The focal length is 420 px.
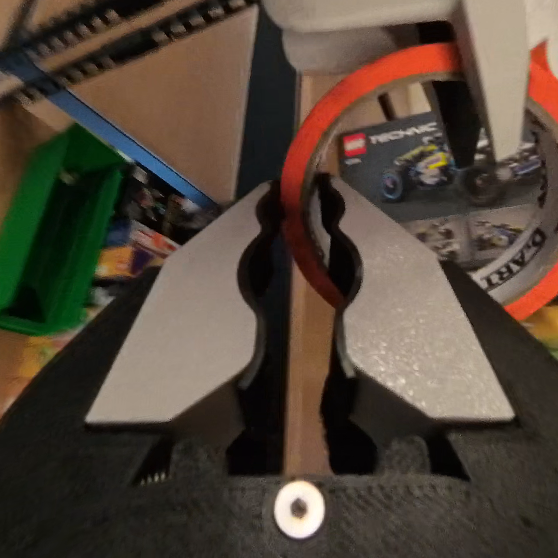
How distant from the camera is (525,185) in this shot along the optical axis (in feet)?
0.986

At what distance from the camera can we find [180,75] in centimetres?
101.3

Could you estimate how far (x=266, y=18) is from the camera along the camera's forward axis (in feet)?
1.290

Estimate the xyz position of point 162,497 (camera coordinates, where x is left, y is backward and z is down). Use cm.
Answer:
(1.4, -5.7, 2.6)

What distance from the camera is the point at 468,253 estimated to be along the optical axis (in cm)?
32.0

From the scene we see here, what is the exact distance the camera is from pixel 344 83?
0.113 metres

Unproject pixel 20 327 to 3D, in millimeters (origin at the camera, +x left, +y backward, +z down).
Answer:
(341, -599, 55)

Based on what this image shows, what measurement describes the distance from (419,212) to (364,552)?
0.318m

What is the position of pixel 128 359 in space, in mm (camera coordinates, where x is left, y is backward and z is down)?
(26, -78, 13)

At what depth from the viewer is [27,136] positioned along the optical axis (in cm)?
66.6

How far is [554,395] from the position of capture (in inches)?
2.67

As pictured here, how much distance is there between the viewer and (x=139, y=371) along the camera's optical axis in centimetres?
7.6

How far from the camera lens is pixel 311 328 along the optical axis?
28.0 cm
